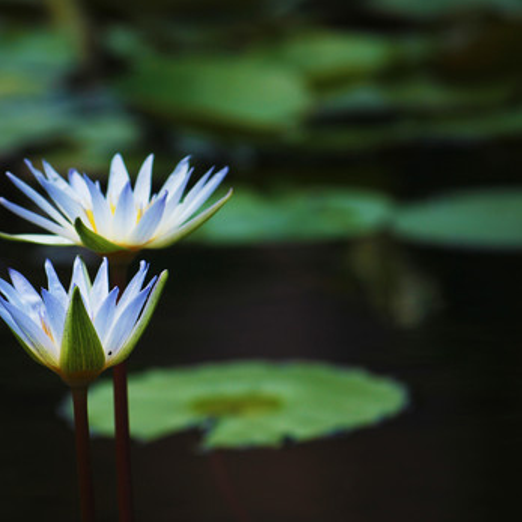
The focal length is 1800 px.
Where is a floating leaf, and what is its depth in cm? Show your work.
Location: (248, 403)
Opposite edges: (65, 406), (405, 397)
Size in the image = √((405 - 65)² + (406 - 397)²) = 340 px
Real size ≈ 20.4 cm
Depth = focal length × real size / size in the image = 1800 × 20.4 / 340 = 108.0 cm
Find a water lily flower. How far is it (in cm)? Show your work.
Location: (118, 206)
Opposite edges: (0, 203), (226, 200)
Size in the image = √((226 - 0)² + (203 - 200)²) = 226 px
Real size ≈ 9.6 cm
Depth = focal length × real size / size in the image = 1800 × 9.6 / 226 = 76.5 cm
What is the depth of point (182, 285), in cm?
142.6
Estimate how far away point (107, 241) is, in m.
0.752
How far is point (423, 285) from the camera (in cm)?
138.9
